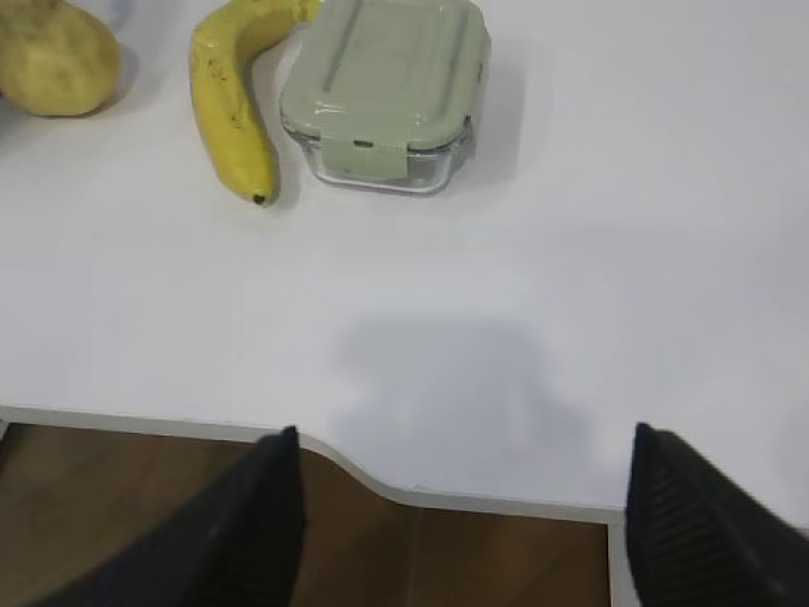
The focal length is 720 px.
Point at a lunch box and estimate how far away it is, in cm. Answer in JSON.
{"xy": [387, 89], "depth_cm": 40.3}
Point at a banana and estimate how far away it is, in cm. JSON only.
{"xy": [231, 104], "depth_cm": 42.6}
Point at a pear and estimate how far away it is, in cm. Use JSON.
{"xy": [53, 55], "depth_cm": 42.3}
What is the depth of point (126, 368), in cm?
36.4
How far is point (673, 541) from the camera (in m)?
0.100
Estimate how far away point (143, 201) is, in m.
0.428
